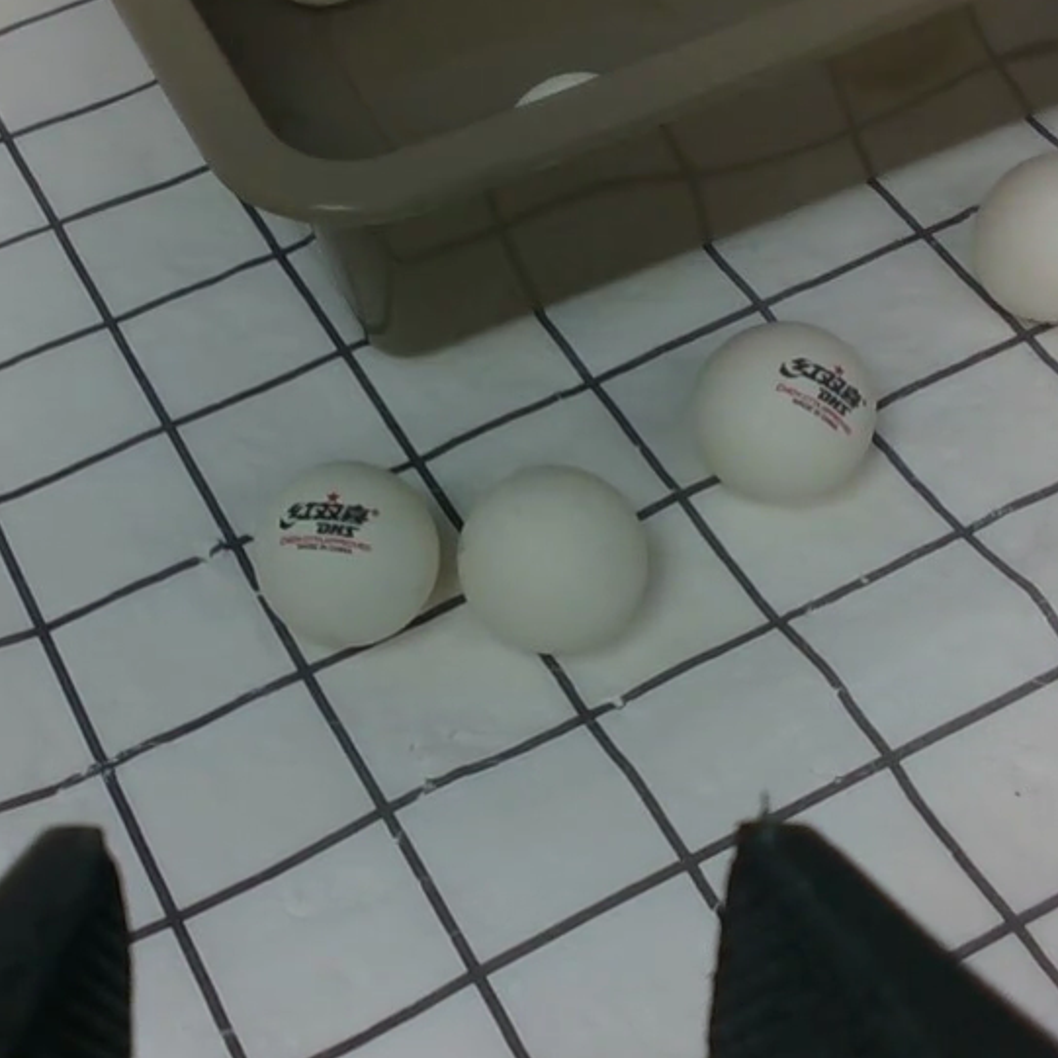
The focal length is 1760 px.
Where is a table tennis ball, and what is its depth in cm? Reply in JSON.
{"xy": [552, 532], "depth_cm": 35.6}
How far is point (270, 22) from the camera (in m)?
0.507
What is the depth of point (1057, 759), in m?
0.357
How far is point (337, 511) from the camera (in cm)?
35.9
